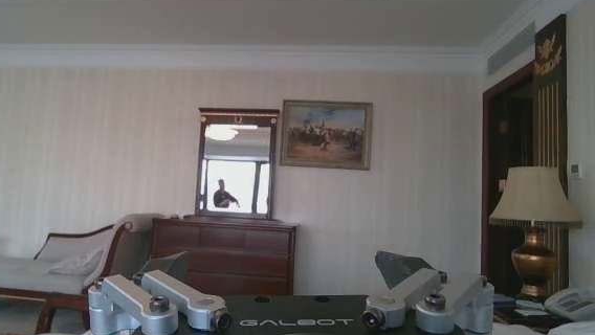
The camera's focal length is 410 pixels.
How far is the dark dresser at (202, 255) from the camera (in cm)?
330.9
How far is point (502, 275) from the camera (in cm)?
330.8
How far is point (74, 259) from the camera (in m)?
3.287
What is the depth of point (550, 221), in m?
2.106
